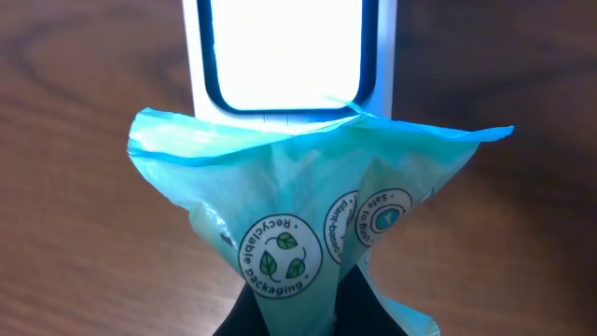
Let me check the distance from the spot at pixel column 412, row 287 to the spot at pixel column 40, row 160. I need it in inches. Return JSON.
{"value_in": 10.5}
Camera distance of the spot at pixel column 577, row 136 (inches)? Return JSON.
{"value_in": 7.0}
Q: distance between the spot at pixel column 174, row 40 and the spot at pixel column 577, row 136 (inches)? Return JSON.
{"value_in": 10.3}
